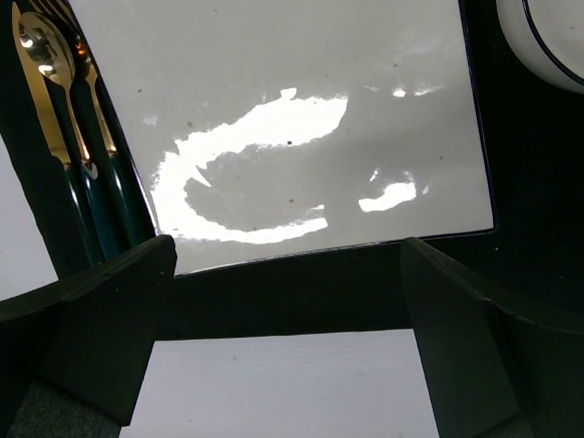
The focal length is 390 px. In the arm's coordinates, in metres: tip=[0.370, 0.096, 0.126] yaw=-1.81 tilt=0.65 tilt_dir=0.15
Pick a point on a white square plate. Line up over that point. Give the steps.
White square plate: at (290, 94)
Where the gripper would land: (336, 185)
Error right in the picture ≈ -0.028 m
Error up in the picture ≈ 0.053 m
Picture right, in the arm's axes = (cos(yaw), sin(yaw)) = (cos(-1.81), sin(-1.81)) = (-0.237, -0.972)
Picture up, in the arm's axes = (-sin(yaw), cos(yaw)) = (0.972, -0.237)
Move = error right · picture right + error up · picture up = -0.028 · (-0.237, -0.972) + 0.053 · (0.972, -0.237) = (0.058, 0.015) m
New position = tip + move = (0.370, 0.096) + (0.058, 0.015) = (0.428, 0.111) m
Length of the move = √(0.058² + 0.015²) = 0.060 m
Already lined up (within 0.02 m)? 0.060 ≥ 0.02, so no
